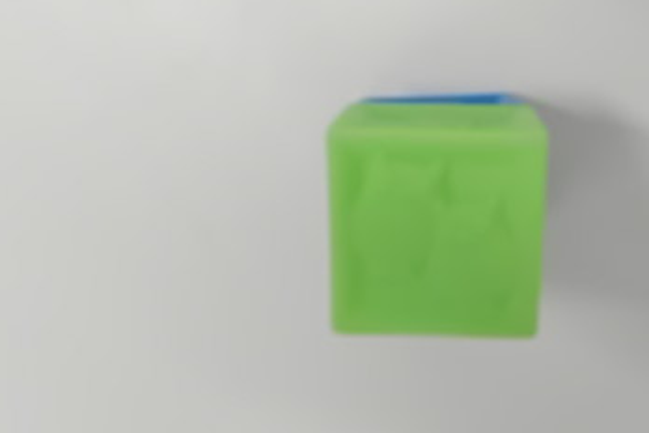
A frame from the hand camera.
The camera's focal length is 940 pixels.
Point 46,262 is 0.00 m above the table.
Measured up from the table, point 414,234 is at 0.10 m.
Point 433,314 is 0.10 m above the table.
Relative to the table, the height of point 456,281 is 0.10 m.
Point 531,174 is 0.10 m above the table.
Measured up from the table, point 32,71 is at 0.00 m.
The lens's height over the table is 0.34 m.
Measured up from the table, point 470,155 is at 0.10 m.
